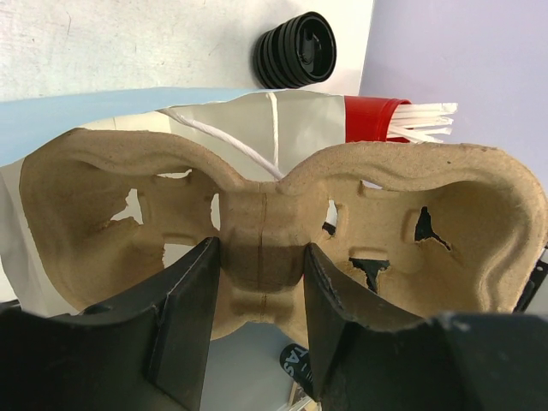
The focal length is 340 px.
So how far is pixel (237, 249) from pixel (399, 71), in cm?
72.3 cm
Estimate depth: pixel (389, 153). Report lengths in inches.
4.7 in
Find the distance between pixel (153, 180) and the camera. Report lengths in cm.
17.1 cm
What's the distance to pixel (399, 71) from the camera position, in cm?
72.4 cm
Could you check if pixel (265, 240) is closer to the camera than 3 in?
no
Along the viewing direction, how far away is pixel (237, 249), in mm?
142 mm
